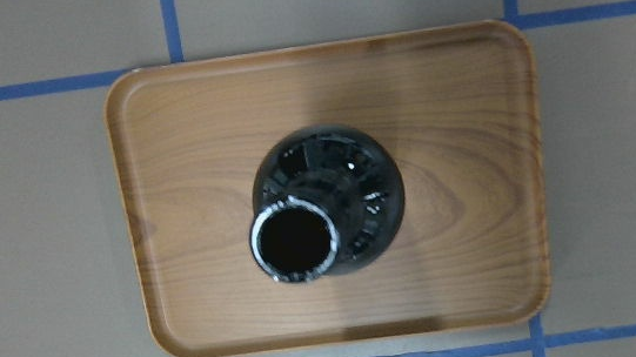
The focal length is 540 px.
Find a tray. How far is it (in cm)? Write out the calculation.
Pixel: (442, 95)
Endpoints: (129, 223), (541, 166)
Size in the image = sqrt((541 - 129)**2 + (223 - 166)**2) = 416 px
Actual size ~ 31.4 cm
Distance from the camera = focal length * actual size / size in the image = 540 * 31.4 / 416 = 40.8 cm
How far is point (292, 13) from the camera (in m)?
0.389
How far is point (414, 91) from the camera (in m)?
0.395
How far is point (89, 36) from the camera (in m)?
0.394
